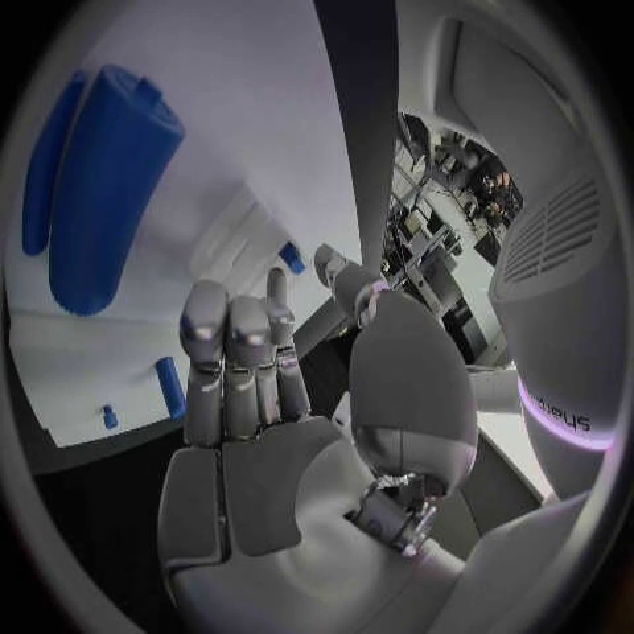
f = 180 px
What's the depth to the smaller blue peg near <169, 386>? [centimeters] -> Roughly 11.8cm from the viewpoint.
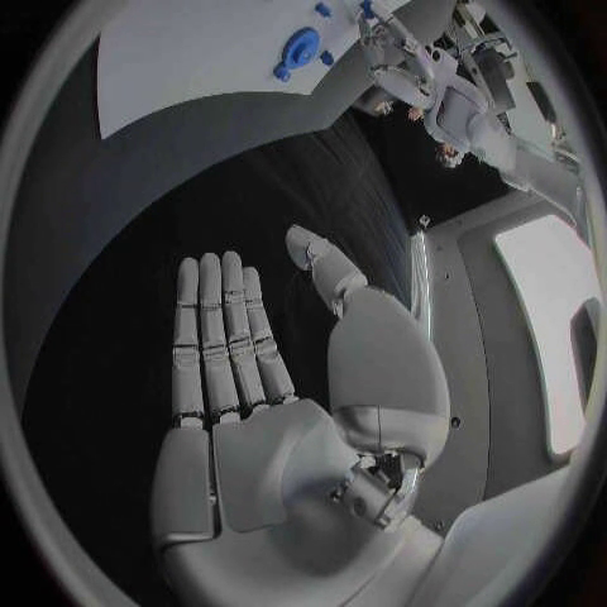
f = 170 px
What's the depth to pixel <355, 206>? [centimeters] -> Roughly 152.3cm from the viewpoint.
